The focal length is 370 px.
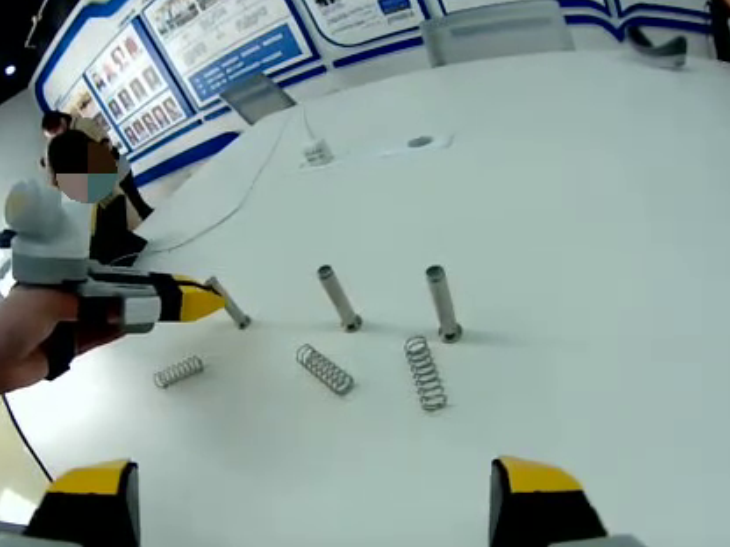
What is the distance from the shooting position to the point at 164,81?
2.419 metres

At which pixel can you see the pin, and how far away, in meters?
(234, 311), 0.318 meters

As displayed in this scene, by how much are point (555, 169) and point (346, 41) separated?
81.20 inches

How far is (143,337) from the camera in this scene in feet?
1.261

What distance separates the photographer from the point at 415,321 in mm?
267

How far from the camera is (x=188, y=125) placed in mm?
2693

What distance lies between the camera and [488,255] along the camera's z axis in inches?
11.55

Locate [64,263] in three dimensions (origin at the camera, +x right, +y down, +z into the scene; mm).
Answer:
(-199, -9, 186)

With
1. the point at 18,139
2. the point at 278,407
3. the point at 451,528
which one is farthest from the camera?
the point at 18,139

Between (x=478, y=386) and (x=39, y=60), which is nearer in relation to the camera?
(x=478, y=386)

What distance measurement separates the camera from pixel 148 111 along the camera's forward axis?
2.674 meters

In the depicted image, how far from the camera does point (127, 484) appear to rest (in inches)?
3.09

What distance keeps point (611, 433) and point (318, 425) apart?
18.1cm

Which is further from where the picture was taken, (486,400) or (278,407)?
(278,407)

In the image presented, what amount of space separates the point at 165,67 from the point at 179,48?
250 millimetres

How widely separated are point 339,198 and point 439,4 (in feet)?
6.128

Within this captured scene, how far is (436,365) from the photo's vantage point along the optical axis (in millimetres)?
231

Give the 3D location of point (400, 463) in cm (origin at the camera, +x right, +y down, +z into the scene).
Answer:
(2.3, 10.6, 18.7)

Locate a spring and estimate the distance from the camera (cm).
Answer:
(178,372), 29.8 cm
